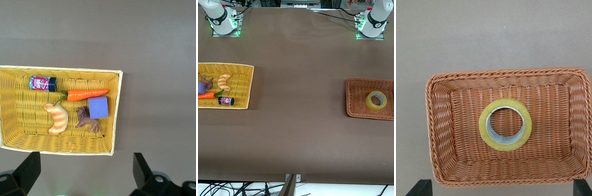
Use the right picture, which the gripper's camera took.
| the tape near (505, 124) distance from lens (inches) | 22.3 |
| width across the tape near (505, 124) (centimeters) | 11.6 |
